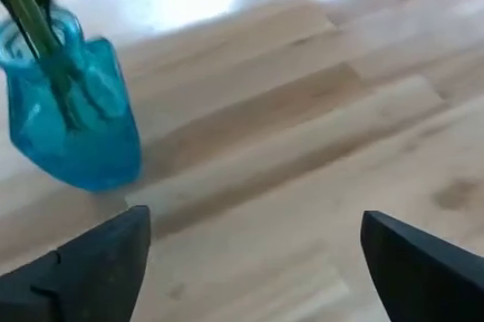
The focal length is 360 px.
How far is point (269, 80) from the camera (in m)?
0.324
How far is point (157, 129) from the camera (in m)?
0.301
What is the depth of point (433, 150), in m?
0.284
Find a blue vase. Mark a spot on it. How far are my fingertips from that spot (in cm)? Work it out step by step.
Where the fingertips would meet: pixel (262, 227), depth ~ 11.0 cm
Blue vase: pixel (71, 120), depth ~ 19.7 cm
Forward = object depth - fingertip depth = 19.7 - 11.0 = 8.7 cm
Right of the fingertips ~ -9.6 cm
Down from the fingertips ~ -4.3 cm
Total distance = sqrt(forward**2 + right**2 + down**2) = sqrt(8.7**2 + (-9.6)**2 + (-4.3)**2) = 13.7 cm
